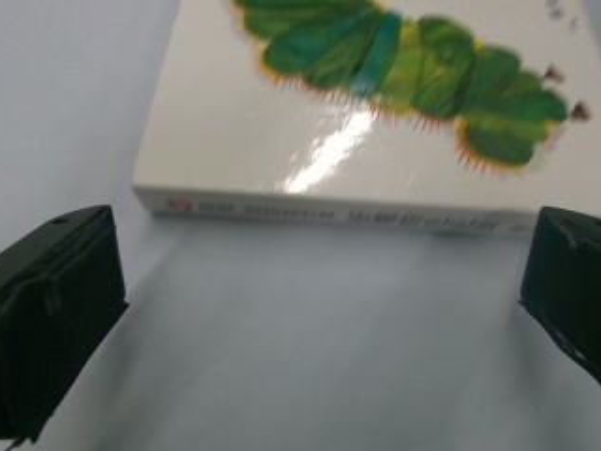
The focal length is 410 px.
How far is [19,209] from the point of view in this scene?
116mm

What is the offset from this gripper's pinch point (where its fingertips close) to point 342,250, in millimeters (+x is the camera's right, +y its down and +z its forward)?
(3, 0, 1)

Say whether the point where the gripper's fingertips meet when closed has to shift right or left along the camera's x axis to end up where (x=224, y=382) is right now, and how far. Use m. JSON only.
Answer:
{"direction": "left", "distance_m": 0.027}

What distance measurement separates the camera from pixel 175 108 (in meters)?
0.114

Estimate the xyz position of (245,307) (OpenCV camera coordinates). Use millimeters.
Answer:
(-15, 22, 108)

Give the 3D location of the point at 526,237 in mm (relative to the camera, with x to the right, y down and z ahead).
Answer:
(65, 4, 118)

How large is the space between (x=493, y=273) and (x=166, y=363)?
9.1 centimetres

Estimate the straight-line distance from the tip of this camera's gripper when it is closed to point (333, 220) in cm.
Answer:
0.9

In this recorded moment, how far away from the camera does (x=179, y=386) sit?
9.9 cm

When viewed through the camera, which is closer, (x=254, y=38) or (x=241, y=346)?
(x=241, y=346)

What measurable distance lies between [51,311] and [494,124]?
115 mm

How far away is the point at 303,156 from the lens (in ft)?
0.356

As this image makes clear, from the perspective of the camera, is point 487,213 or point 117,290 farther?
point 487,213

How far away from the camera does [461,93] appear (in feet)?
0.389

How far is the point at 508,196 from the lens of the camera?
10.7 centimetres

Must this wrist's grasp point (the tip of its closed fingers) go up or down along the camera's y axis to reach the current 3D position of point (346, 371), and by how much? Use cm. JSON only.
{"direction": "down", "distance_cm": 2.9}

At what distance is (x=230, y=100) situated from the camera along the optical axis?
115mm

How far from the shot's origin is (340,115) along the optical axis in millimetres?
114

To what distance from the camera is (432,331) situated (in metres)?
0.107

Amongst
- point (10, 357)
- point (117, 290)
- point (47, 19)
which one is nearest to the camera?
point (10, 357)

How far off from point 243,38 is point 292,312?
83mm

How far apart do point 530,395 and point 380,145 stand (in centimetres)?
7.4

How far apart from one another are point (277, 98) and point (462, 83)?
0.055 meters

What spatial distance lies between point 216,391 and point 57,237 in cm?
5.3

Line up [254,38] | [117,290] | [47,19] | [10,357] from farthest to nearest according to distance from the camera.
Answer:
[47,19]
[254,38]
[117,290]
[10,357]

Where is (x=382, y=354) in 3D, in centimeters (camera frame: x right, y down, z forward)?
(2.1, 3.3, 10.4)
